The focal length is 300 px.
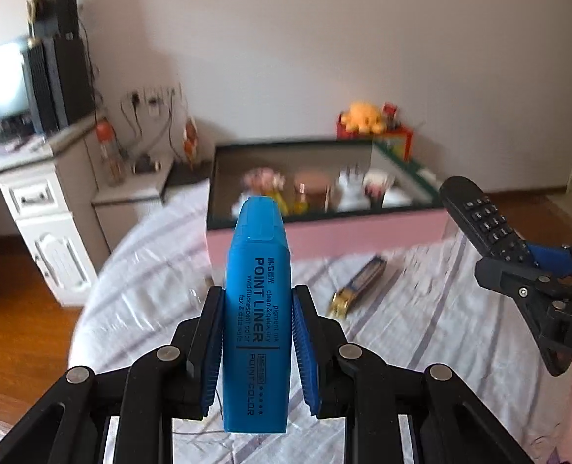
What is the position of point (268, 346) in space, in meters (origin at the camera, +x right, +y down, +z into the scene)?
(-0.005, 0.040, 0.100)

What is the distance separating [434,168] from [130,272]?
1783mm

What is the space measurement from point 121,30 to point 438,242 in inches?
54.59

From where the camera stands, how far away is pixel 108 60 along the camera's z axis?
3.302 ft

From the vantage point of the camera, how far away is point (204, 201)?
1.391 feet

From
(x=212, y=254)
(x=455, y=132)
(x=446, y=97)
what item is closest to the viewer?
(x=212, y=254)

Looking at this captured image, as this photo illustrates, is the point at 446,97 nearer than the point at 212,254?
No

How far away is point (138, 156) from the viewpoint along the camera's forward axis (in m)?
1.24

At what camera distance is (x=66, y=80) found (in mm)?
800

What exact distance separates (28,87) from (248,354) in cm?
123.2

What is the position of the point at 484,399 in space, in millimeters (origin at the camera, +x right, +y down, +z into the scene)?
(159, 132, 174)

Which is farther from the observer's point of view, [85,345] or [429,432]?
[85,345]

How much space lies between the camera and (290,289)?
11.5cm

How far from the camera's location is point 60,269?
951 mm

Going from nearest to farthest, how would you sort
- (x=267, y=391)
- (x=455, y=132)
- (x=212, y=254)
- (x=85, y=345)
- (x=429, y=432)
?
(x=429, y=432) < (x=267, y=391) < (x=85, y=345) < (x=212, y=254) < (x=455, y=132)

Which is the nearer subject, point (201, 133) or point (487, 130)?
point (201, 133)

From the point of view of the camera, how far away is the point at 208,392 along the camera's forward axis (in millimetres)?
74

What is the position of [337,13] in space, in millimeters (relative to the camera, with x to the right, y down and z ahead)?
(263, -978, 1098)

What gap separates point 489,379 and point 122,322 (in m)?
0.32

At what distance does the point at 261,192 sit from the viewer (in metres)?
0.40

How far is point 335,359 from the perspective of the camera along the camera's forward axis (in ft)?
0.27

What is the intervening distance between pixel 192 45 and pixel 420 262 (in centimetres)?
124.0

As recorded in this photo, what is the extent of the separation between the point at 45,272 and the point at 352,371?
132.5cm
